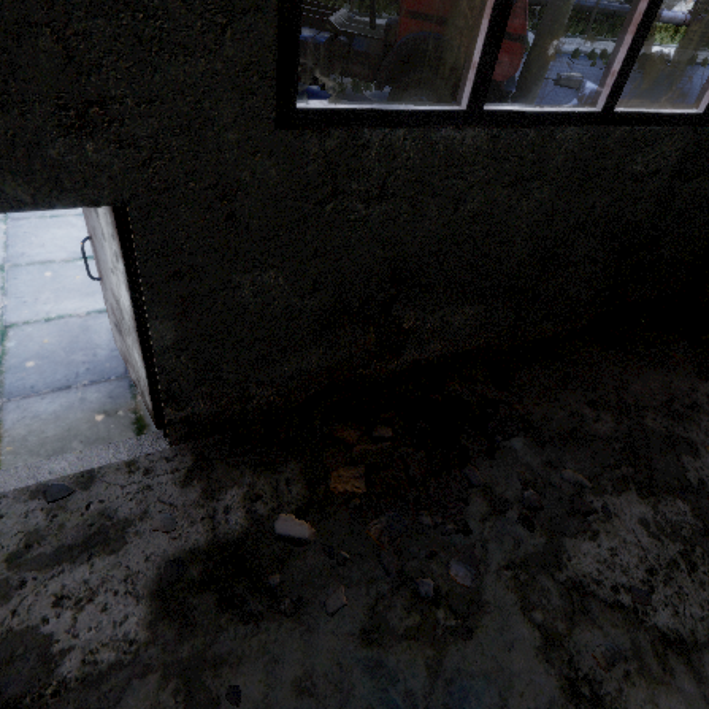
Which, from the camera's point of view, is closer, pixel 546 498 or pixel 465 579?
pixel 465 579

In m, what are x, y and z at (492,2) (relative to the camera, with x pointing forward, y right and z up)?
(2.81, 0.81, 2.07)

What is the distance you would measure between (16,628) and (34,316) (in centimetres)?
309

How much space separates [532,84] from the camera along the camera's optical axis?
9.75m

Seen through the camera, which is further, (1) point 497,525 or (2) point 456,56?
(2) point 456,56

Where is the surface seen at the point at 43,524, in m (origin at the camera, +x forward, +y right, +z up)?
(3.78, -2.14, -1.16)

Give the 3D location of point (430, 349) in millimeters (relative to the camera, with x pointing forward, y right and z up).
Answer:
(4891, 759, 61)

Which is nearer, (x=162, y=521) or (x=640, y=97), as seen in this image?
(x=162, y=521)

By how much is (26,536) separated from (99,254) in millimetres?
2054

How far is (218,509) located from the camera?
399 centimetres

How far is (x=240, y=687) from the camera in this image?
3217 mm

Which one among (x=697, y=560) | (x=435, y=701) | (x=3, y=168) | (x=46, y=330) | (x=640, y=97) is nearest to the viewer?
(x=3, y=168)

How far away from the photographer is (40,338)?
5122 millimetres

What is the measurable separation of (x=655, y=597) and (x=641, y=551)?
36cm

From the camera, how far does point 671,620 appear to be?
3.75 metres

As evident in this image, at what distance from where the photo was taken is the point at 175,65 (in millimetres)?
2404

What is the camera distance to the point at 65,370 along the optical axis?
4.89 metres

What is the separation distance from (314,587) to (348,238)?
2.45 m

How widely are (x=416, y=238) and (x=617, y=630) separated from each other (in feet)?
10.6

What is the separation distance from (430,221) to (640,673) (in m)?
3.49

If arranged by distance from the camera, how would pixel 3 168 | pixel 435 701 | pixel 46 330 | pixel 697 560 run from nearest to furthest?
pixel 3 168, pixel 435 701, pixel 697 560, pixel 46 330

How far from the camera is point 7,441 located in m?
4.31

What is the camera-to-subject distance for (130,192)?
275 cm
